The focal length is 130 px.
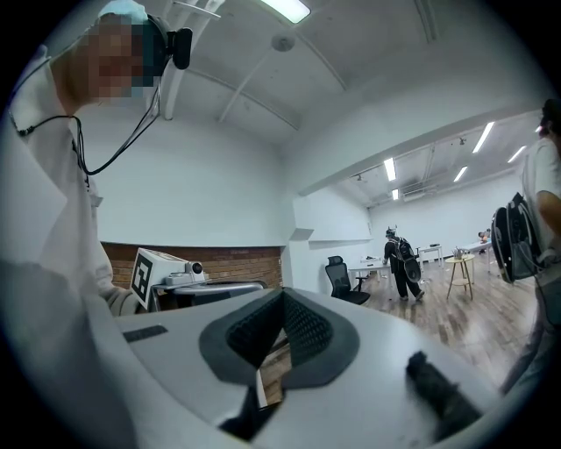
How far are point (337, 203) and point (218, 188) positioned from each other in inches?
113.84

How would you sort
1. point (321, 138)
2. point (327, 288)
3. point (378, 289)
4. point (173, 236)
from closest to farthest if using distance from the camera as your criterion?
point (173, 236), point (321, 138), point (327, 288), point (378, 289)

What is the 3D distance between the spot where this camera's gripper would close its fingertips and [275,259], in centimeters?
169.2

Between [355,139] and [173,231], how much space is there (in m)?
1.997

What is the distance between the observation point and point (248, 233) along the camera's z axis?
1.402 metres

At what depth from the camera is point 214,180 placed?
125.2 cm

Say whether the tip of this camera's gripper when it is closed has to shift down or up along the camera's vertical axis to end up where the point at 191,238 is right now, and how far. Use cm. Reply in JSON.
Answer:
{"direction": "down", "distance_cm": 7.4}

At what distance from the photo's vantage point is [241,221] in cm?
137.7

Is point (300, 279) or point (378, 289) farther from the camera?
point (378, 289)

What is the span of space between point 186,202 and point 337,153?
1660 millimetres

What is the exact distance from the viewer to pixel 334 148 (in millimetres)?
1403

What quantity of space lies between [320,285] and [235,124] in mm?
2978

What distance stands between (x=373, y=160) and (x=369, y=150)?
11.6cm

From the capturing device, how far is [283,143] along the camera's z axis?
206.1cm

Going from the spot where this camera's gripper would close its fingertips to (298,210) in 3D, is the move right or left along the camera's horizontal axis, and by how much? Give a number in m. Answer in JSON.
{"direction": "right", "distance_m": 0.205}

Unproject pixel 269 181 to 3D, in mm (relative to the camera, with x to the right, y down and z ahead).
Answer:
(-195, -580, 1793)

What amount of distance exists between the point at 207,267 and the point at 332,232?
234.4 cm

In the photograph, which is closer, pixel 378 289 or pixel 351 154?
pixel 351 154

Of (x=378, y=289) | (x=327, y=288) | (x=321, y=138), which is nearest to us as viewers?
(x=321, y=138)

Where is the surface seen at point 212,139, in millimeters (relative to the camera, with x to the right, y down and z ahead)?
(-844, -995, 1309)

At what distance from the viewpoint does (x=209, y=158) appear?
4.125 ft

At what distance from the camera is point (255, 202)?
155.8 centimetres

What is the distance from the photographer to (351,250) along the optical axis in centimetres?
366.3

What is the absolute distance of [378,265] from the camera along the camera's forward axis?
2713mm

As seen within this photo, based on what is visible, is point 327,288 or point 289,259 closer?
point 289,259

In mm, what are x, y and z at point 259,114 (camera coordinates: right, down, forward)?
(-334, -1488, 1488)

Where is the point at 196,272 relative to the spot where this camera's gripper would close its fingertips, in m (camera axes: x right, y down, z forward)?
(-0.124, 0.021, 0.066)
